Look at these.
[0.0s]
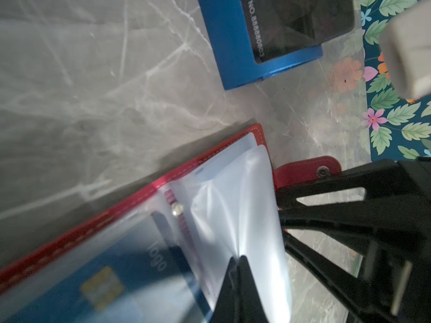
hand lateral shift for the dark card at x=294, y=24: 2.7 cm to the right
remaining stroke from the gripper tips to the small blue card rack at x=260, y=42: 5.2 cm
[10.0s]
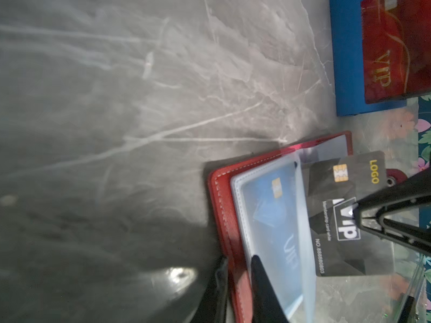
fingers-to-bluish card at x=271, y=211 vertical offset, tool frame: 1.3 cm up
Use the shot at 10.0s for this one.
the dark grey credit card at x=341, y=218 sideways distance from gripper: 7.0 cm to the right
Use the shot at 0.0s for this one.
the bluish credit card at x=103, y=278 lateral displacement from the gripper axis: 4.9 cm to the left
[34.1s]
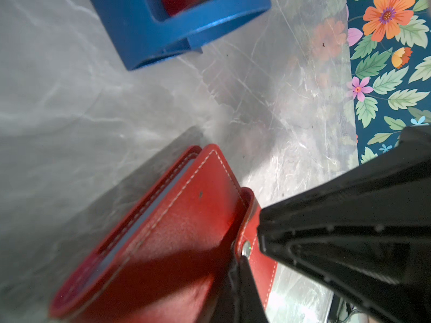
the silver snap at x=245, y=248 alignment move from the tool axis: 0.2 cm to the right and 0.6 cm up
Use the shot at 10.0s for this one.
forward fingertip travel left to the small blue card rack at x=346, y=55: 12.8 cm
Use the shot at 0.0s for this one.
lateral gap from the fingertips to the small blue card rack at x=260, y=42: 0.9 cm to the right
